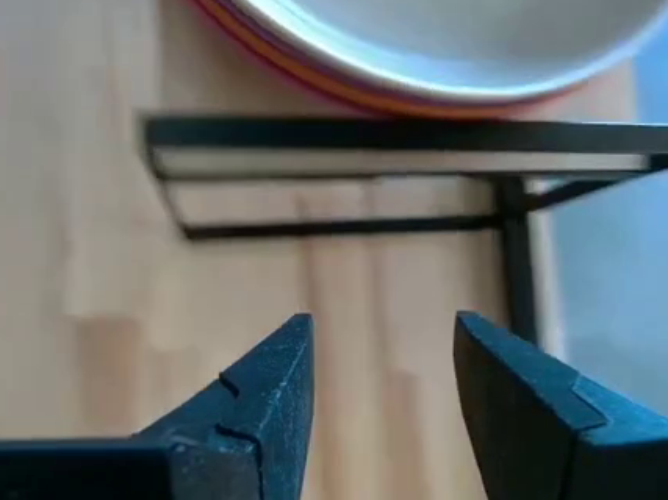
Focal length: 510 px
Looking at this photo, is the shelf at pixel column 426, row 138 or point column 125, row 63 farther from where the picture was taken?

point column 125, row 63

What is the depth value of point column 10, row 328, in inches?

11.2 inches

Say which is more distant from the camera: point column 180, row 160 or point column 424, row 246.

point column 424, row 246

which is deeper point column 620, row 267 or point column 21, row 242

point column 620, row 267

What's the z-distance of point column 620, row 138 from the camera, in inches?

7.2 inches

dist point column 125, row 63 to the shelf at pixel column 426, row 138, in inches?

9.1 inches

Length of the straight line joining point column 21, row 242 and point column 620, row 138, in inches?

11.9 inches

